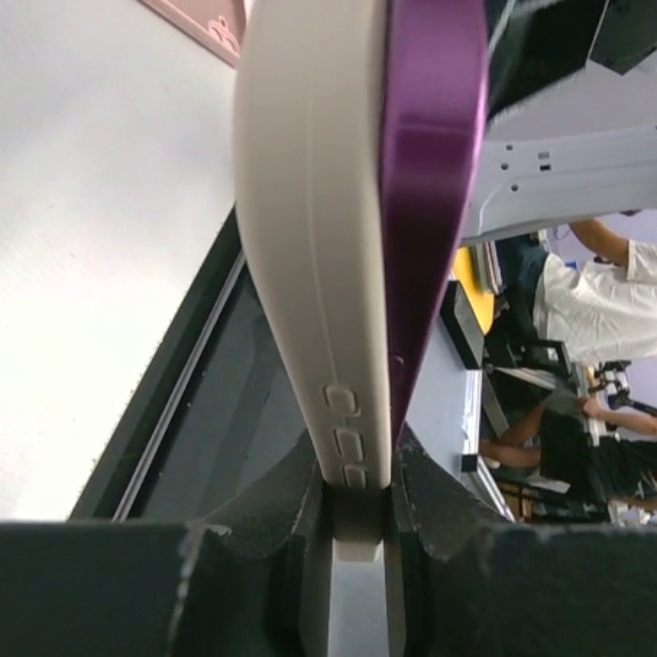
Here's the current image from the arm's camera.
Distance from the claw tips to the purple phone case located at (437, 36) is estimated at 0.110 m.
